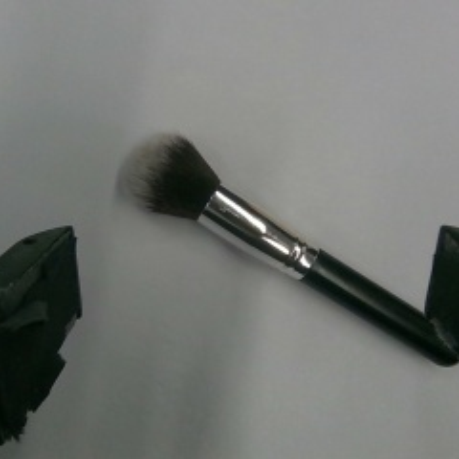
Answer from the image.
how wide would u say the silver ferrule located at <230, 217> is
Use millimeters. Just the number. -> 16
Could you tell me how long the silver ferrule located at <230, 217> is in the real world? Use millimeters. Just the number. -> 49
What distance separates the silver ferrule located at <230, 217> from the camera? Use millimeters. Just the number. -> 171
